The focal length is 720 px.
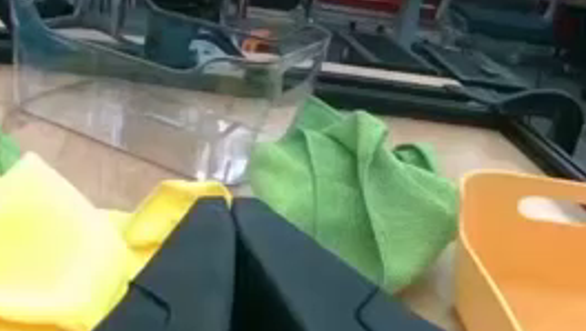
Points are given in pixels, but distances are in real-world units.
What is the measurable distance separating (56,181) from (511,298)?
0.929 feet

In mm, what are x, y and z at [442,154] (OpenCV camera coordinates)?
(135, -12, 702)

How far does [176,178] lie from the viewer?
546mm

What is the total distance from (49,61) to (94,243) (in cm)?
26.5

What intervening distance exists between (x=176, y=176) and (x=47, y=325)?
0.793 ft

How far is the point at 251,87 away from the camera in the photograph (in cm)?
52.8

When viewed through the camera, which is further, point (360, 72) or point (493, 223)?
point (360, 72)

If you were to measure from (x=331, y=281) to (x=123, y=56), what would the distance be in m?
0.489

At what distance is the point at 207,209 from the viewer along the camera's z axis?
0.333 feet

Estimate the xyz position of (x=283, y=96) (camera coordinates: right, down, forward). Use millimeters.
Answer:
(-9, -53, 558)

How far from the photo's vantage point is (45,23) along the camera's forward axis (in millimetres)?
571

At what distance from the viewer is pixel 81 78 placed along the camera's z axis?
22.15 inches

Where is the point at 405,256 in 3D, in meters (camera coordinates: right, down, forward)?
(0.063, 0.052, 0.447)

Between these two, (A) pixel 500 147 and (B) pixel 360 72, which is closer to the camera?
(A) pixel 500 147

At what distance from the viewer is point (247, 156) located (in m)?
0.562

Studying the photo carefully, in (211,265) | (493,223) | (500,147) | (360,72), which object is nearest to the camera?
(211,265)

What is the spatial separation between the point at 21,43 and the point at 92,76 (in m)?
0.075

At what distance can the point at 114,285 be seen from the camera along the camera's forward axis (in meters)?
0.352

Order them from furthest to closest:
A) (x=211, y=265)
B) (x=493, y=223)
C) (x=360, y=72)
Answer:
(x=360, y=72) > (x=493, y=223) > (x=211, y=265)

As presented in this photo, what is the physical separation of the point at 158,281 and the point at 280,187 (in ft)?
1.338

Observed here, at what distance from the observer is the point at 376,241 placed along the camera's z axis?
449 mm

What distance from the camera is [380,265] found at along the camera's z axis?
44.3 cm
